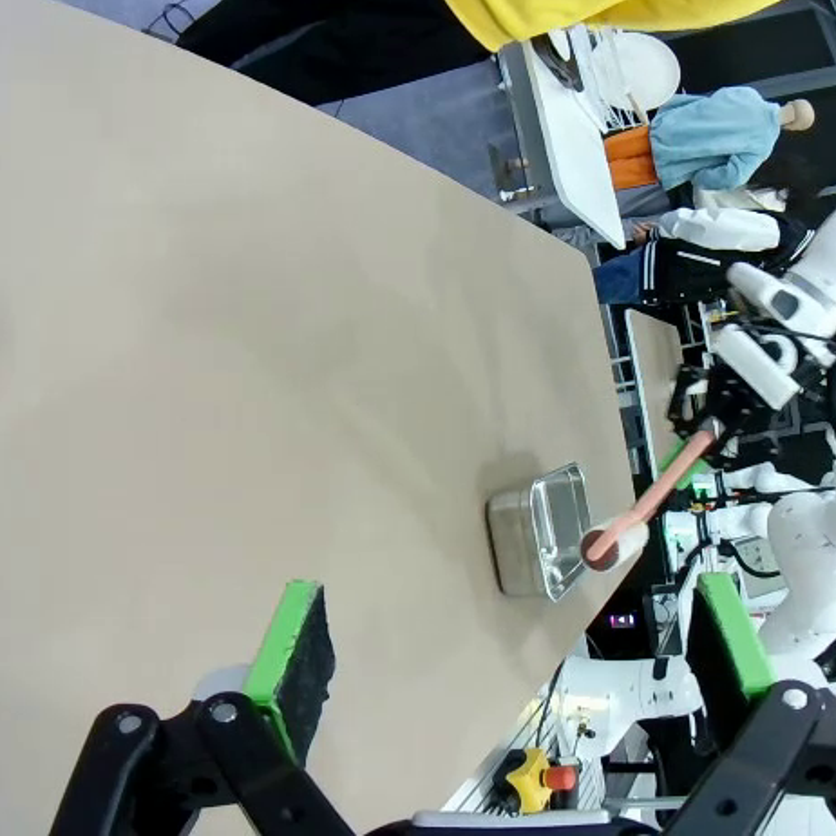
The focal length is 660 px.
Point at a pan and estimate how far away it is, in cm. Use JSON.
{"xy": [540, 529], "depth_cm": 63.5}
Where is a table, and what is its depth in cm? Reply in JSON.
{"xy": [198, 366], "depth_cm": 35.2}
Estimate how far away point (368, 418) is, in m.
0.502
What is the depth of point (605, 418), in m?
1.151
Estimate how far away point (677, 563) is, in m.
2.153
